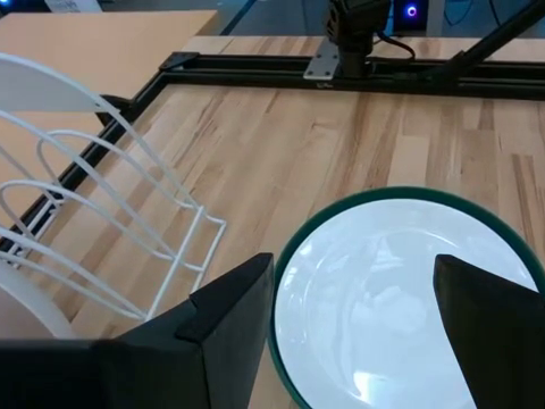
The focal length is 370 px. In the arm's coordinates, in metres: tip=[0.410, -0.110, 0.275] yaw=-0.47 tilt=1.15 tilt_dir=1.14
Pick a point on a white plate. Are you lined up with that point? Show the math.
White plate: pixel (409, 289)
Going straight down, the gripper lands: below the image
Offset right in the image ~ 0.058 m
Offset up in the image ~ 0.136 m
Image right, in the arm's axes = (cos(yaw), sin(yaw)) = (cos(-0.47), sin(-0.47)) = (0.892, -0.453)
Image up, in the arm's axes = (-sin(yaw), cos(yaw)) = (0.453, 0.892)
Move = offset right * image right + offset up * image up = 0.058 * (0.892, -0.453) + 0.136 * (0.453, 0.892) = (0.113, 0.095) m
Target = tip + move = (0.410, -0.110) + (0.113, 0.095) = (0.523, -0.015) m
Length of the move = sqrt(0.113**2 + 0.095**2) = 0.148 m
Lined up (within 0.02 m)? 0.148 >= 0.02, so no
